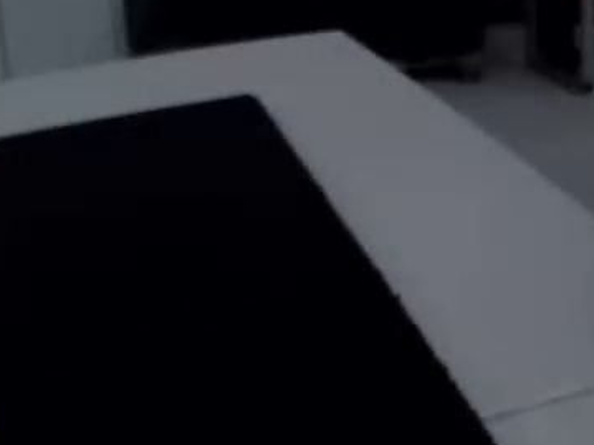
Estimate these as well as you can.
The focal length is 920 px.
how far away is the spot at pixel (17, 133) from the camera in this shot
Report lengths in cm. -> 85.0
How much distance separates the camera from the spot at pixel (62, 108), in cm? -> 96.1
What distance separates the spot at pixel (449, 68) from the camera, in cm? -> 356.9
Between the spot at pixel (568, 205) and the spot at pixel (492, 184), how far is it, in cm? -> 7.0
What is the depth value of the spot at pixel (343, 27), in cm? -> 334.5
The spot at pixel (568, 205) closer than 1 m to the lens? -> yes
